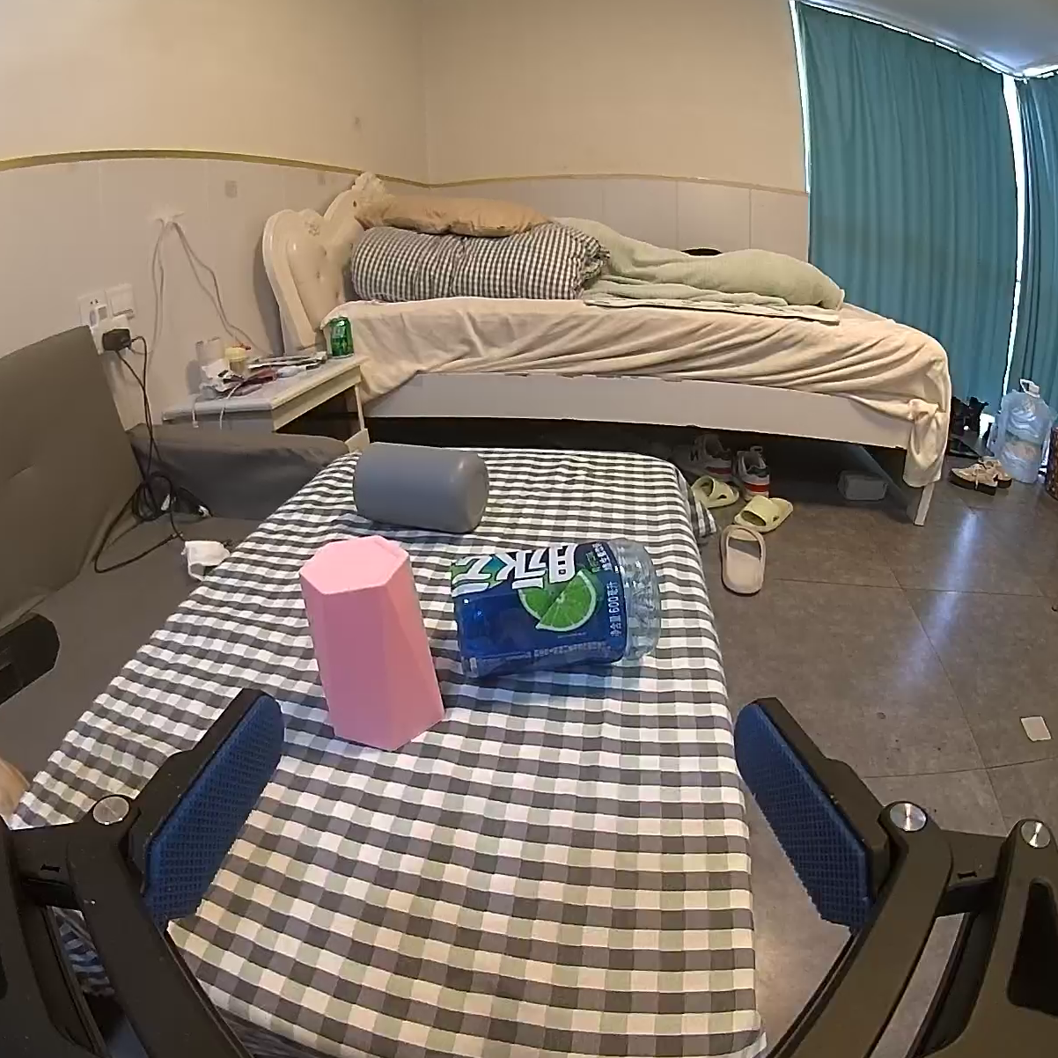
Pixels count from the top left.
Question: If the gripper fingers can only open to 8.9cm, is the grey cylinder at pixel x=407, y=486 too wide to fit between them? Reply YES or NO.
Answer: NO.

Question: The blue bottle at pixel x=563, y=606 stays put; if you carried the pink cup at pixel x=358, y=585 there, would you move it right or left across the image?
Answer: Right.

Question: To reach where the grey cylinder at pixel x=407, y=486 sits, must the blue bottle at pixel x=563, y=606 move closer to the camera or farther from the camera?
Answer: Farther.

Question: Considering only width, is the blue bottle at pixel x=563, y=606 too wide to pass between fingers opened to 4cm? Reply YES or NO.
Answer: YES.

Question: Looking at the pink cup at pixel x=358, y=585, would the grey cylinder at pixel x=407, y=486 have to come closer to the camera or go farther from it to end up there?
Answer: Closer.

